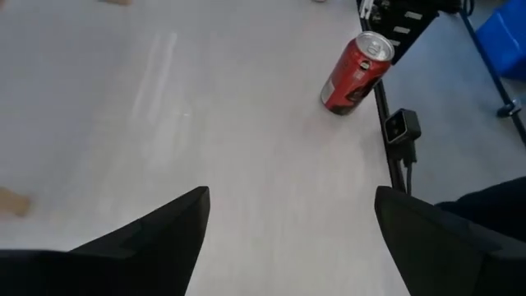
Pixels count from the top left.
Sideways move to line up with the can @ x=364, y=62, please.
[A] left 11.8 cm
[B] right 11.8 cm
[B] right 11.8 cm
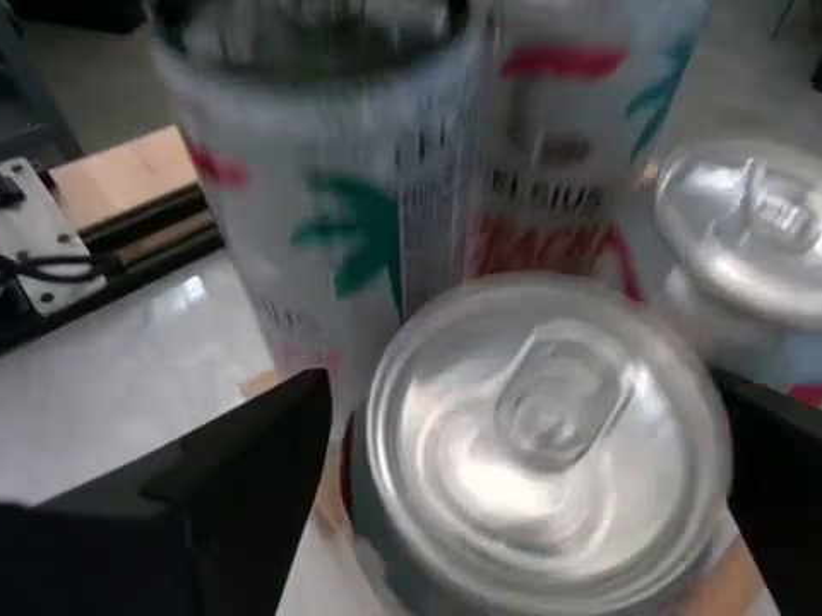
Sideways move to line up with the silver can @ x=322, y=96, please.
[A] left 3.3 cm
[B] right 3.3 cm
[A] left 3.3 cm
